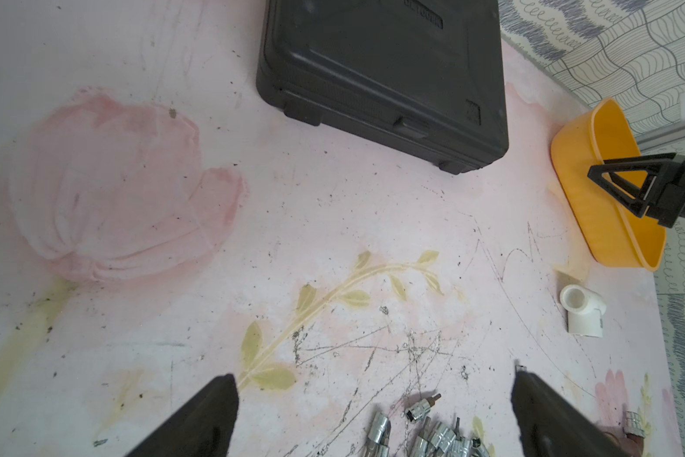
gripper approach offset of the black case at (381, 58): 179mm
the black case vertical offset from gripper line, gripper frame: 93mm up
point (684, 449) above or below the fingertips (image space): below
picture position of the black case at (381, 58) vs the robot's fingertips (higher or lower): higher
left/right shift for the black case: 5mm to the right
